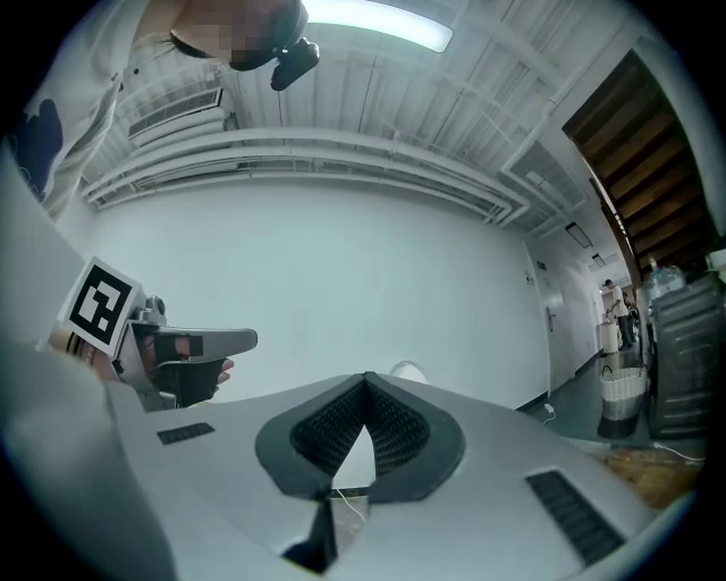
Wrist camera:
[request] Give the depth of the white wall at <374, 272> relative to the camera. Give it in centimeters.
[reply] 124.9 centimeters
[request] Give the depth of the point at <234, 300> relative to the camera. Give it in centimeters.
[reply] 97.9 centimeters
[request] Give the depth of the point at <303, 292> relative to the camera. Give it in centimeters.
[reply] 109.9 centimeters
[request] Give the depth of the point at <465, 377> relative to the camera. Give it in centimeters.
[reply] 114.7 centimeters
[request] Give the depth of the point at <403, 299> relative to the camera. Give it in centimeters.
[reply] 123.4 centimeters
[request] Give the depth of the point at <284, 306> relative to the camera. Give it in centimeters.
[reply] 104.5 centimeters
